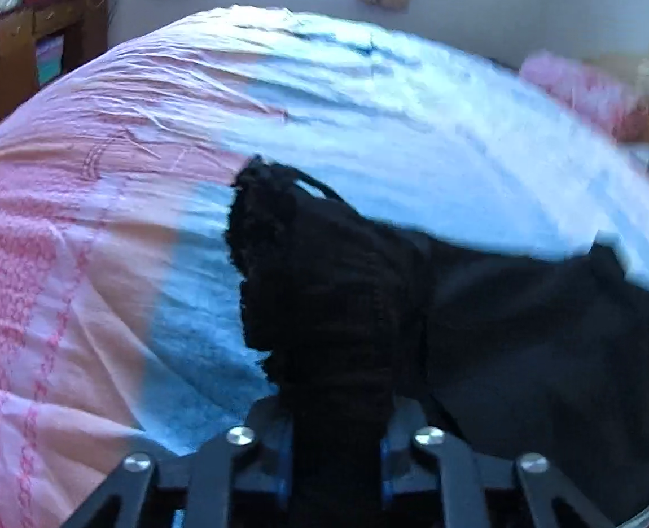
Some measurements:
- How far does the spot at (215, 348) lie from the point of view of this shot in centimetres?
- 14.8 cm
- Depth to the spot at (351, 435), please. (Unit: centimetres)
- 8.9 cm
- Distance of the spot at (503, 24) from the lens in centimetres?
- 172.7 cm
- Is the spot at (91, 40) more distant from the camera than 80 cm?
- Yes
